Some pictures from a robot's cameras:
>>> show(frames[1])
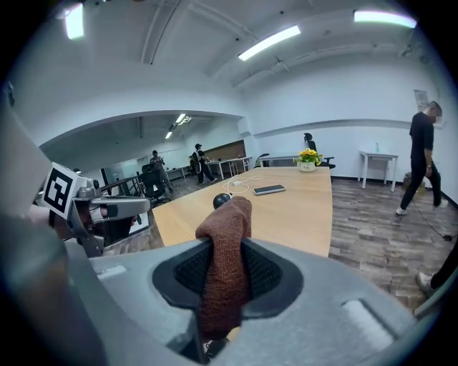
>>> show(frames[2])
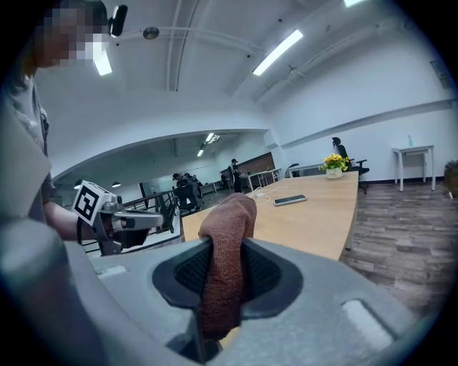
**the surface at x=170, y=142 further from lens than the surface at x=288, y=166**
Yep

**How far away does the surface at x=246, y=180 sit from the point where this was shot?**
18.0 feet

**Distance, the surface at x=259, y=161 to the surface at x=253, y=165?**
1.6 feet

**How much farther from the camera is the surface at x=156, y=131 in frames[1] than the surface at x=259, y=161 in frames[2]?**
3.2 feet

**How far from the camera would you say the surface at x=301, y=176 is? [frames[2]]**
9.8 feet

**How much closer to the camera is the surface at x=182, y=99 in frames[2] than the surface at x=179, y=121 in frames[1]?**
5.8 feet

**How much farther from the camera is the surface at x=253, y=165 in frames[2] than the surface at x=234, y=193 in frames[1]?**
13.5 feet

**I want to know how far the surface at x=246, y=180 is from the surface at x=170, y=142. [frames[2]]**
14.5 feet

